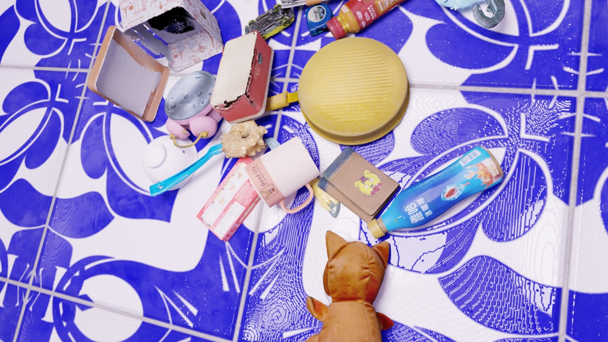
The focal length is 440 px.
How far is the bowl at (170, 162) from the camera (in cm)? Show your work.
Edge pixels: (142, 157), (192, 175)
True size ≈ 10.6 cm
Size in pixels = √((192 − 142)² + (175 − 157)²) = 53 px
Distance from the camera = focal length × true size ÷ size in pixels = 440 × 10.6 ÷ 53 = 88.0 cm
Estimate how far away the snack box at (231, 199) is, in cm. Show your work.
Edge pixels: (253, 160), (204, 225)
True size ≈ 15.1 cm
Size in pixels = √((253 − 204)² + (225 − 160)²) = 81 px
Distance from the camera = focal length × true size ÷ size in pixels = 440 × 15.1 ÷ 81 = 82.0 cm
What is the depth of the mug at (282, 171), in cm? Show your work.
Edge pixels: (255, 189), (310, 155)
True size ≈ 11.2 cm
Size in pixels = √((310 − 255)² + (189 − 155)²) = 65 px
Distance from the camera = focal length × true size ÷ size in pixels = 440 × 11.2 ÷ 65 = 75.8 cm
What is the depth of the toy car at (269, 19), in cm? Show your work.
Edge pixels: (247, 33), (288, 8)
True size ≈ 9.5 cm
Size in pixels = √((288 − 247)² + (33 − 8)²) = 48 px
Distance from the camera = focal length × true size ÷ size in pixels = 440 × 9.5 ÷ 48 = 87.1 cm
